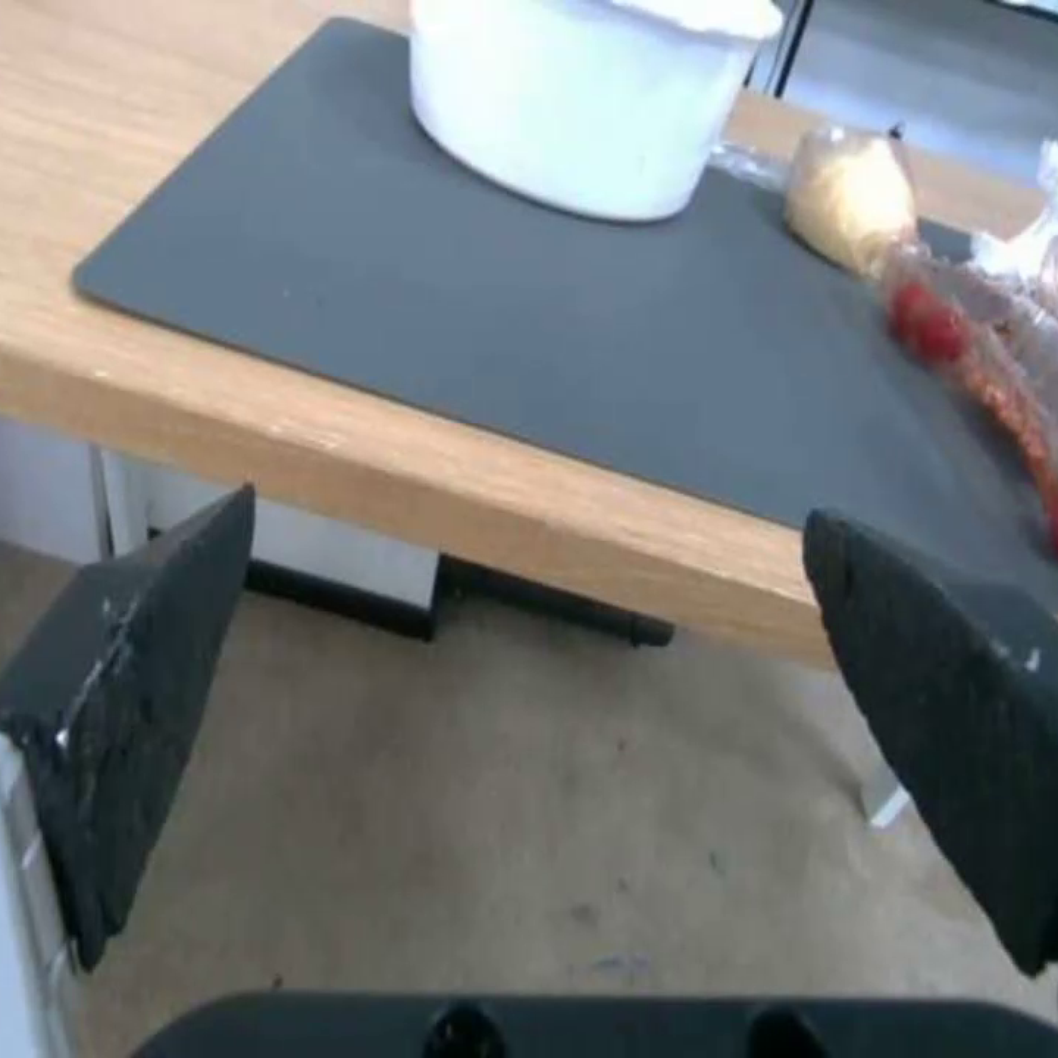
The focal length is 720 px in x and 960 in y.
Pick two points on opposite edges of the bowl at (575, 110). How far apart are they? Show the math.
True size ≈ 18.7 cm
Opposite edges: (413, 110), (731, 110)
Size in pixels = 731 - 413 = 318 px
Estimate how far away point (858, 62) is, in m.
2.66
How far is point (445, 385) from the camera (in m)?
0.29
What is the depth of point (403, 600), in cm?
122.3
